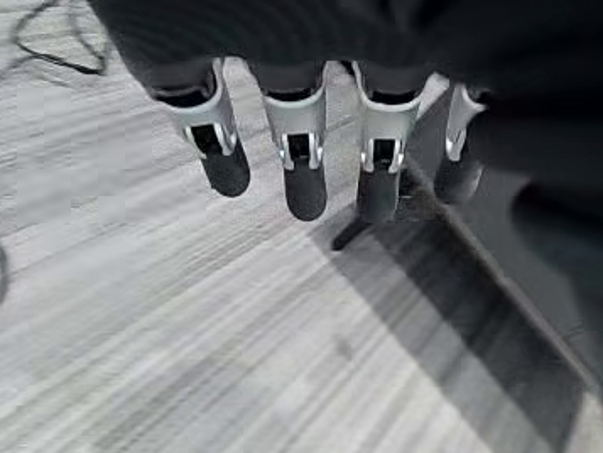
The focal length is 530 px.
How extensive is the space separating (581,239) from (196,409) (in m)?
0.63

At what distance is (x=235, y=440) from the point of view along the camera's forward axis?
63.1 cm

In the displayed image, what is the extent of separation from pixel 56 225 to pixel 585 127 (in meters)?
0.69

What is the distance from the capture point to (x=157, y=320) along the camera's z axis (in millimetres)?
663

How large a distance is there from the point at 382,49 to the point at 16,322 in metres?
0.61

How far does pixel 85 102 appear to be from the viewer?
0.78 metres

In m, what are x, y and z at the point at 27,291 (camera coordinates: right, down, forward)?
(-0.301, 0.075, 0.608)

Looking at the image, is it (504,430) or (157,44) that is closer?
(157,44)

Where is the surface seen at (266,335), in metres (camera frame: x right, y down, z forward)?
(-0.050, 0.155, 0.729)

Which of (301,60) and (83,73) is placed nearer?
(301,60)

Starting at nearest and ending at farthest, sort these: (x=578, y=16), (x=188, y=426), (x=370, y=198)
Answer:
1. (x=578, y=16)
2. (x=370, y=198)
3. (x=188, y=426)

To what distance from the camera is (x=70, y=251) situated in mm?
657

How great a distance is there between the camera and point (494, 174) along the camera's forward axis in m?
0.67

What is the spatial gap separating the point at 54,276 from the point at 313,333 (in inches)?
13.63

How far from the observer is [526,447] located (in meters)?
0.88

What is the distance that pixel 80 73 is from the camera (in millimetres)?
795

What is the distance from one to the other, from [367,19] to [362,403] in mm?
748

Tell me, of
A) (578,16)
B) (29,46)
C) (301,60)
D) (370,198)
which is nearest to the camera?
(578,16)

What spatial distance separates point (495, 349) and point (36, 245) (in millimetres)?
785

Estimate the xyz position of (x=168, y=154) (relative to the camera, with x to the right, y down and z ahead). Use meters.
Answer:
(-0.192, -0.100, 0.801)

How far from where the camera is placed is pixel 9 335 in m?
0.58

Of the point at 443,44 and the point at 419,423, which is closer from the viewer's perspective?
the point at 443,44

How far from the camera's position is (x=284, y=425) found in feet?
2.21
